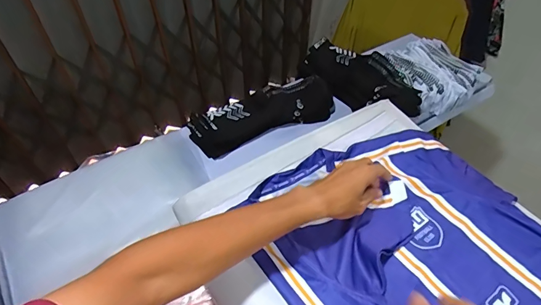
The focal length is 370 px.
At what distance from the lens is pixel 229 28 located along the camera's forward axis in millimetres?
1828

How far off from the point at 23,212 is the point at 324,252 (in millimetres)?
545

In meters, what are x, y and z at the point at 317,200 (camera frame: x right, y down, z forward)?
(0.062, 0.064, 0.496)

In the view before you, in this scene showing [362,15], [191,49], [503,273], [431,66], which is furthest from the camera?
[191,49]

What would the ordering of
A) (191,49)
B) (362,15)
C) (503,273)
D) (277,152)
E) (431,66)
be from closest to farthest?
(503,273) → (277,152) → (431,66) → (362,15) → (191,49)

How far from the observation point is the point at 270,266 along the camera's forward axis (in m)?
0.515

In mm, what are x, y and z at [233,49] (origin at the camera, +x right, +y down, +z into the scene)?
(-187, -528, 1917)

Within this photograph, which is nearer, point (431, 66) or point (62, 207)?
point (62, 207)

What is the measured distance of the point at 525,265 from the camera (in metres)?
0.525

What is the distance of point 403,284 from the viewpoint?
512 mm

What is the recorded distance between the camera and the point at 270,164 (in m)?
0.632

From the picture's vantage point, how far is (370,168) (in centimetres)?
54.0

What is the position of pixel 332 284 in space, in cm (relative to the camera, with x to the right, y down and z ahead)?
(8.4, 17.9, 50.9)

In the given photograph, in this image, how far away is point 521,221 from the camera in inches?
21.64

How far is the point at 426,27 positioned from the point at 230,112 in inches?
33.00

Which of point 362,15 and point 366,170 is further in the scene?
point 362,15

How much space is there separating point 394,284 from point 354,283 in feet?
0.179

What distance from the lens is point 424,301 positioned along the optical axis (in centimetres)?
41.2

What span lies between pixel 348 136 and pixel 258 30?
1.399 meters

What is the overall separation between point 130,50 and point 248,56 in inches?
24.32

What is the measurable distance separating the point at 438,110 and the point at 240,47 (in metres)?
1.265

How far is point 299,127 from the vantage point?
2.828 ft
